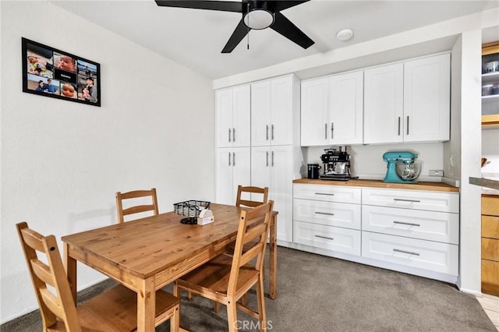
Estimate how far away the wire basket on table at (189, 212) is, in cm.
177.4
